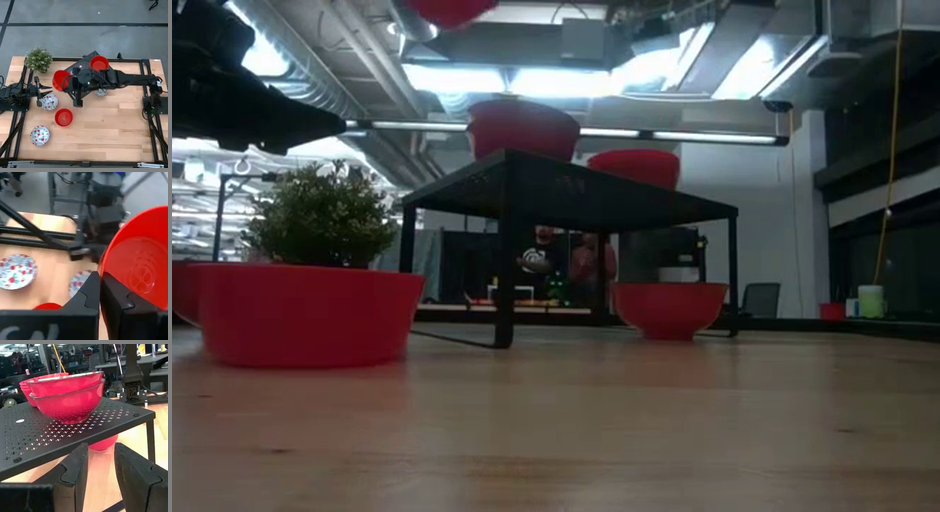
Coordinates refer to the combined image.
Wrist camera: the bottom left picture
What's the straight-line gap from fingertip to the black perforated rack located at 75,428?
approx. 0.141 m
